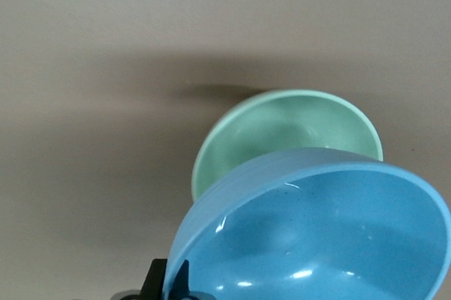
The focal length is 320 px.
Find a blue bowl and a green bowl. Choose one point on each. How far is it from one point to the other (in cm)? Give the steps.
Blue bowl: pixel (319, 254), depth ≈ 17.4 cm
Green bowl: pixel (285, 134), depth ≈ 26.6 cm
Offset across the image ≈ 7.3 cm
Depth offset = 26.6 - 17.4 = 9.2 cm
Straight-line distance = √(offset across the image² + depth offset²) = √(7.3² + 9.2²) = 11.7 cm
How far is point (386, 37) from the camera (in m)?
0.242
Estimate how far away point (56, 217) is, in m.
0.302
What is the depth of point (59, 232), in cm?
30.9
